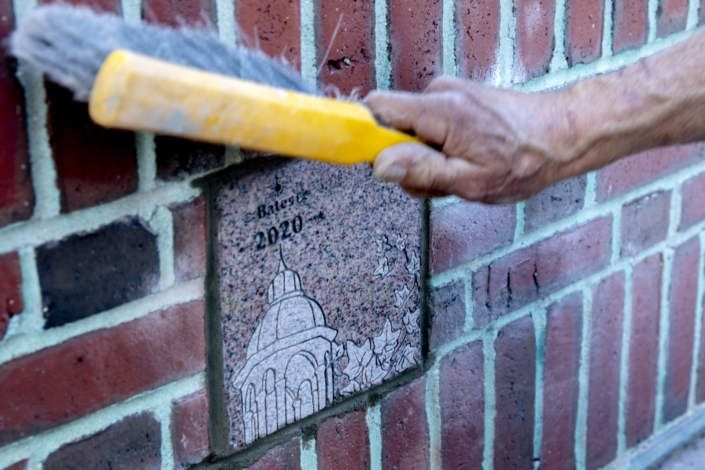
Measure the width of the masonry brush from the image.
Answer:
About 65 millimeters.
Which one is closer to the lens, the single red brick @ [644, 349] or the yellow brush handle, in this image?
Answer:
The yellow brush handle.
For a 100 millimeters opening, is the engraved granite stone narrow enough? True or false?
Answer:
False.
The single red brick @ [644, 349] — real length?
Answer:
About 207 millimeters.
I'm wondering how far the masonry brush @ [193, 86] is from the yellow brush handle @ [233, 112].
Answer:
About 34 millimeters.
